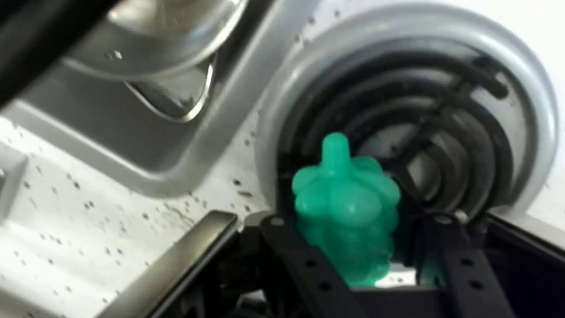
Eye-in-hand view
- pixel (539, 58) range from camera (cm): 15.8
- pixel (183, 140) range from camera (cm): 19.1
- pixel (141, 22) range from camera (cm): 16.5
